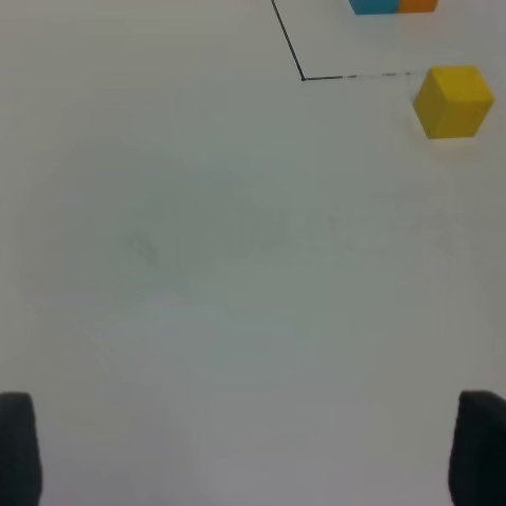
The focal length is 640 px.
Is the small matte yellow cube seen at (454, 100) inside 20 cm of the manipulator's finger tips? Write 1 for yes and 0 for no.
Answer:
0
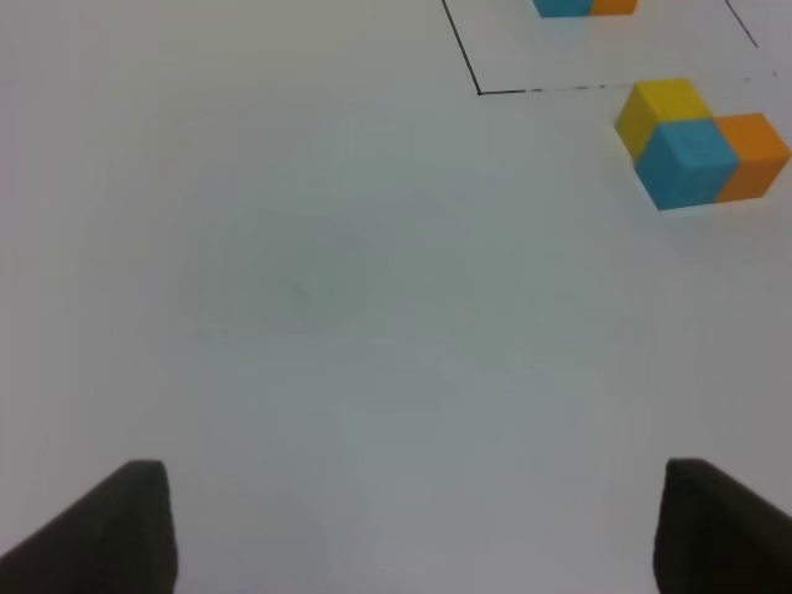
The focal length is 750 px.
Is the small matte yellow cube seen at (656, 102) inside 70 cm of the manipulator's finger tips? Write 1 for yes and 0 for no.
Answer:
1
